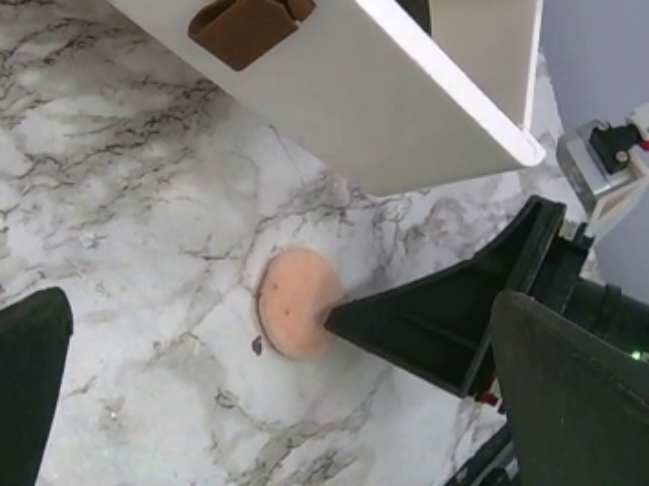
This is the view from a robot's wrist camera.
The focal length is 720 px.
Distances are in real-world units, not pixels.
- spatial distance the spot at <220, 209> to the spot at <110, 68>: 86 millimetres
- larger camera distance the spot at <602, 84> or the spot at <220, 209>: the spot at <602, 84>
- the spot at <4, 123> depth estimate: 282 millimetres
- distance the spot at <602, 84> to the spot at <562, 70>: 42 millimetres
- camera-to-spot at <110, 68> distance: 322 millimetres
- depth reading for the spot at <562, 70>: 705 millimetres
- the spot at <227, 322> range from camera: 354 millimetres
